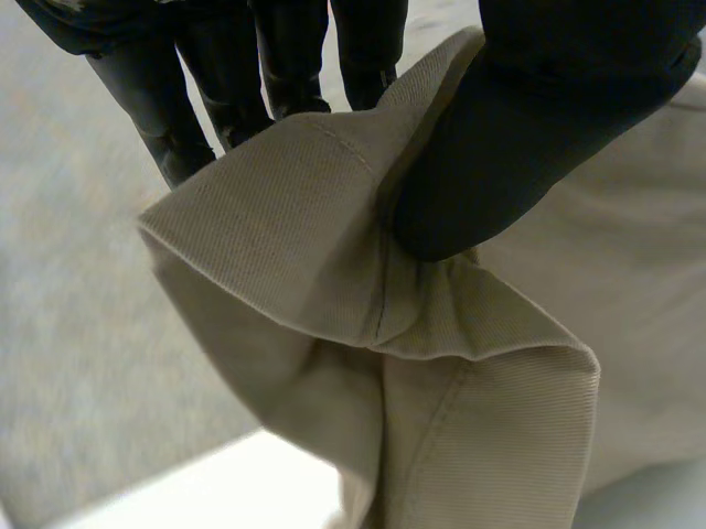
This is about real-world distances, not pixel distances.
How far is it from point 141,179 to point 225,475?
455mm

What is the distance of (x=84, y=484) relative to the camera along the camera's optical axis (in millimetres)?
638

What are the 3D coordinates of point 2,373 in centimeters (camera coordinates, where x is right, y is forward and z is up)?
(-49.6, 60.6, -14.8)

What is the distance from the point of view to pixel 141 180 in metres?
0.651

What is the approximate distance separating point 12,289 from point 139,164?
0.249 meters

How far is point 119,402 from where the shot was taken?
64.9 cm

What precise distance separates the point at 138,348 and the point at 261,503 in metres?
0.296

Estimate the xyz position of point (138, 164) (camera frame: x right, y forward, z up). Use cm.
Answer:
(-32.5, 64.8, 15.6)

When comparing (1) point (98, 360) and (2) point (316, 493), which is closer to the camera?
(2) point (316, 493)

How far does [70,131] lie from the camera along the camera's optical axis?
2.037 ft

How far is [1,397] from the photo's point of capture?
607mm

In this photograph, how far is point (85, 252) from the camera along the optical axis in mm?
631

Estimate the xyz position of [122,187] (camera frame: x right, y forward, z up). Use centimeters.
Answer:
(-34.5, 64.3, 12.0)

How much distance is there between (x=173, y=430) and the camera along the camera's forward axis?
672mm

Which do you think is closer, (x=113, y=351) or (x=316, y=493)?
(x=316, y=493)

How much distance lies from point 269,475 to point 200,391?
18.0 cm

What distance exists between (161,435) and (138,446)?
3.6cm

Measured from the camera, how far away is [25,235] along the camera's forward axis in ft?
1.998

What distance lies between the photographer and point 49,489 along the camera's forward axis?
2.052ft

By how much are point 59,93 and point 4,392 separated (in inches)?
17.09
